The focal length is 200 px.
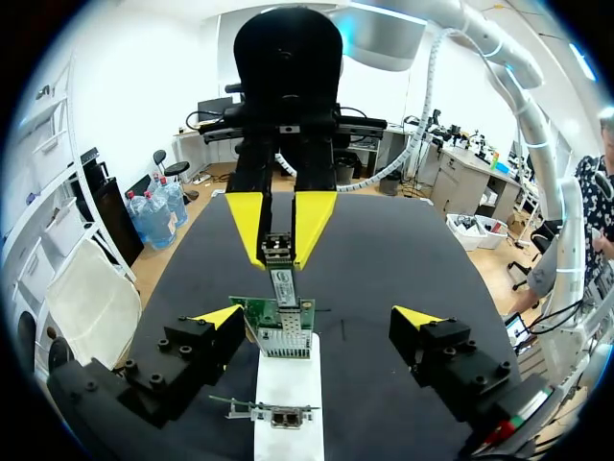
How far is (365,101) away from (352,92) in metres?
0.207

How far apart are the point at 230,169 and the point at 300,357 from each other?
9.828 ft

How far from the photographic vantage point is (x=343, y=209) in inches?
20.48

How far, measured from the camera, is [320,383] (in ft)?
0.669

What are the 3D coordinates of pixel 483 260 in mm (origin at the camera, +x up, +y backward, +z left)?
(-250, -1446, -1609)

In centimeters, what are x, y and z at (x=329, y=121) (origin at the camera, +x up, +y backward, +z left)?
(7.8, -12.4, -0.9)

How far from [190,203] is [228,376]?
226.8cm

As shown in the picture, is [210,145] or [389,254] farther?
[210,145]

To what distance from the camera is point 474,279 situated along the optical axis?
341mm

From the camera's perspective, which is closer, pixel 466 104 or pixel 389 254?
pixel 389 254

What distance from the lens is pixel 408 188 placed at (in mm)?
2404

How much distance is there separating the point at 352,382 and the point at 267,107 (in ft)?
1.008

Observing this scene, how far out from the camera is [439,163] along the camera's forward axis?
168.3 cm

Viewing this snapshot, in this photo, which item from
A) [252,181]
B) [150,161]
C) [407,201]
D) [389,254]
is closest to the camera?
[252,181]

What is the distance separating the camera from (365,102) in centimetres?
224.6

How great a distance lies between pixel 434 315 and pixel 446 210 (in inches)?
69.59

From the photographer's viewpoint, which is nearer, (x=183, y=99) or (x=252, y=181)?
(x=252, y=181)

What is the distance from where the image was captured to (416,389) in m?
0.189

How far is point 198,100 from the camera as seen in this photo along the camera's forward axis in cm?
212.7

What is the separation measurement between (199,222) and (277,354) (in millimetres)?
390

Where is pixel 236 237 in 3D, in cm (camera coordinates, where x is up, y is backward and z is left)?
(-0.6, -41.3, 17.2)

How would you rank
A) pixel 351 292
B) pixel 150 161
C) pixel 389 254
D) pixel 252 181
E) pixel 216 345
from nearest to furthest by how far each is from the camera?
pixel 216 345 → pixel 252 181 → pixel 351 292 → pixel 389 254 → pixel 150 161

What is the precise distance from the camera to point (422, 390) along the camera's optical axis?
18.6 centimetres
